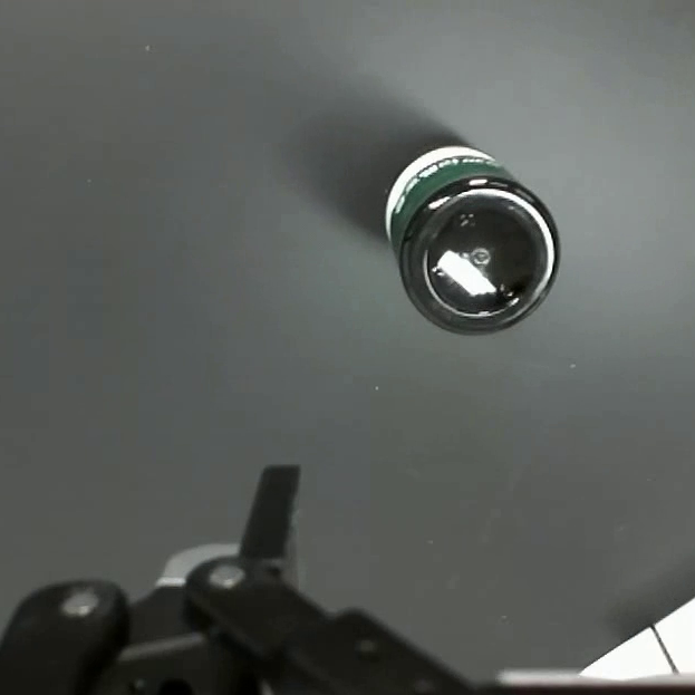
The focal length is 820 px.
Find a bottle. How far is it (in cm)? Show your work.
Pixel: (472, 232)
Endpoints: (411, 297), (522, 185)
Apparent size = √((522 - 411)² + (297 - 185)²) = 158 px
Physical size ≈ 6.0 cm
Distance = focal length · physical size / apparent size = 820 · 6.0 / 158 = 31.1 cm
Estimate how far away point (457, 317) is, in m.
0.330
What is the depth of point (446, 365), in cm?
46.6
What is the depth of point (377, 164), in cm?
41.5
